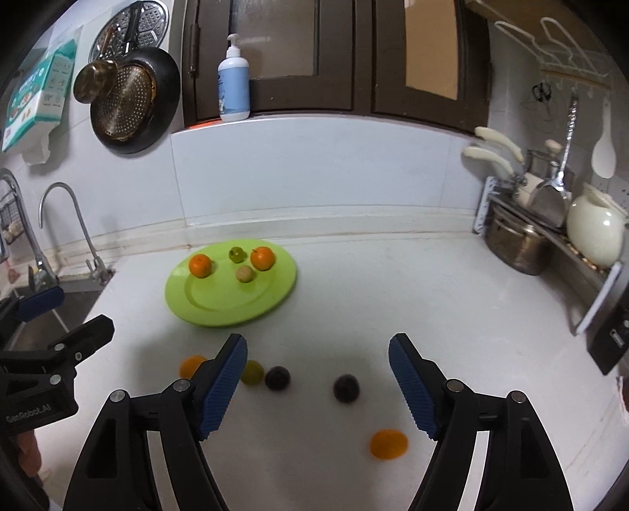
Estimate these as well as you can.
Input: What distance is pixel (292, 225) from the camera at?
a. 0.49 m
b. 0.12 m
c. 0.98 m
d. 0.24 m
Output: a
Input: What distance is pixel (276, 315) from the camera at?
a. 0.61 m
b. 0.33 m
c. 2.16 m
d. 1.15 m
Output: b
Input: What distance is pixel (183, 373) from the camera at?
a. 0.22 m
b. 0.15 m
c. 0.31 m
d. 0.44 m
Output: a
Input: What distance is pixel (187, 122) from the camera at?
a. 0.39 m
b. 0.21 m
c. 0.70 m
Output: a
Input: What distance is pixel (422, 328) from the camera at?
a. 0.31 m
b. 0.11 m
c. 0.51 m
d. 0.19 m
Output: a
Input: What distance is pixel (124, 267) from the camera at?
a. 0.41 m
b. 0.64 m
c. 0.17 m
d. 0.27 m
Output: a
